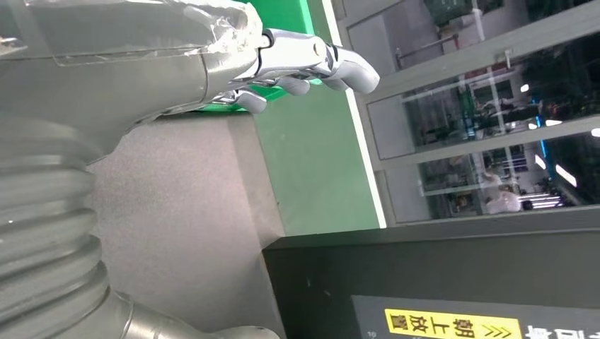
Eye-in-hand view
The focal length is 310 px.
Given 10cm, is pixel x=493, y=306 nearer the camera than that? no
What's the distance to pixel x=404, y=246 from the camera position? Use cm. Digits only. 22.7
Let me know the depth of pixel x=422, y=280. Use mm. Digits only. 224
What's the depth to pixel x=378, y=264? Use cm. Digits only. 24.1
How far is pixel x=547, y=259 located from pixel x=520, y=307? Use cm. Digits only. 3.7
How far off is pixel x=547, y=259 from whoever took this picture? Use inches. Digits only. 7.1
